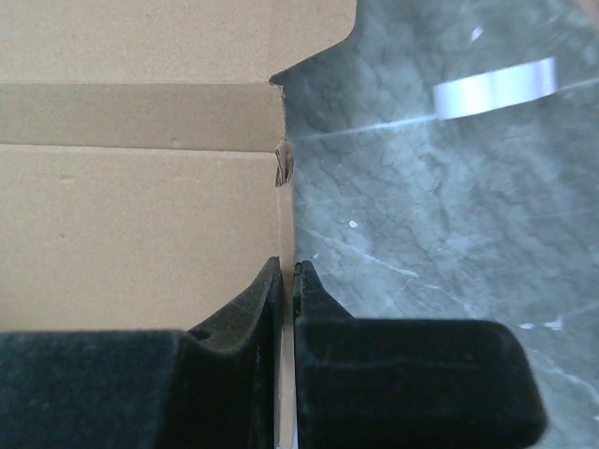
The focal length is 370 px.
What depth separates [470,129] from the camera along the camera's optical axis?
0.18m

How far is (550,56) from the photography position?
17.2 centimetres

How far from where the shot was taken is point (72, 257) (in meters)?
0.17

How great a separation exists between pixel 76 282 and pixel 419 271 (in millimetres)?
178

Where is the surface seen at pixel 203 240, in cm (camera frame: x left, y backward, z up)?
(4.6, -16.4, -0.8)

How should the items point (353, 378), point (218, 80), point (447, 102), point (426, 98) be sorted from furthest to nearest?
1. point (426, 98)
2. point (447, 102)
3. point (218, 80)
4. point (353, 378)

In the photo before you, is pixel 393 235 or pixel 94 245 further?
pixel 393 235

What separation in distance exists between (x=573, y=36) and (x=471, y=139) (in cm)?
6.3

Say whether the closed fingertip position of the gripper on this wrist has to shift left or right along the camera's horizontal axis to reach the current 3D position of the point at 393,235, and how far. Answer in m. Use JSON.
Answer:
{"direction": "right", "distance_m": 0.050}

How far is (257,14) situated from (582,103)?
15.9 centimetres

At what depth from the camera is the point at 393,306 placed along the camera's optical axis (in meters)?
0.21

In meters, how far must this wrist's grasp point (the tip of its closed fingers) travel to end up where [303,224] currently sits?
0.05

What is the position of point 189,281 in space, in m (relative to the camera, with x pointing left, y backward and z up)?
(0.055, -0.172, -0.028)

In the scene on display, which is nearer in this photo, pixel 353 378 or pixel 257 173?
pixel 353 378

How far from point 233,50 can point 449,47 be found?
0.10 m

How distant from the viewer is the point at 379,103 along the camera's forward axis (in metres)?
0.18

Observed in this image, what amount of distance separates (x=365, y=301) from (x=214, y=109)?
0.13 m

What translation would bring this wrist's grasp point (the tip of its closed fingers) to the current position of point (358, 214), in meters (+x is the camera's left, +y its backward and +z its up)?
(-0.031, -0.048, 0.021)

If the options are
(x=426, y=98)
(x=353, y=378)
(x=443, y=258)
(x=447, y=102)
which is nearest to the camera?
(x=353, y=378)

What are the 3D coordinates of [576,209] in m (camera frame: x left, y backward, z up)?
(-0.141, -0.191, 0.007)

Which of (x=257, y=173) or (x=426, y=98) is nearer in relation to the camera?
(x=257, y=173)

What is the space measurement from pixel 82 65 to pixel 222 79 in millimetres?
62

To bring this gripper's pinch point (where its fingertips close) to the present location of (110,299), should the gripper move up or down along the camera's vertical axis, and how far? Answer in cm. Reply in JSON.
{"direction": "down", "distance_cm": 2.2}

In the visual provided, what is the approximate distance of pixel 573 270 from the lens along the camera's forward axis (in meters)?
0.20

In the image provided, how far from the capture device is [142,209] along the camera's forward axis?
164 millimetres

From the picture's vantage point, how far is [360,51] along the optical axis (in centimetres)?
17.5

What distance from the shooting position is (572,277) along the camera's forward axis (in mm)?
201
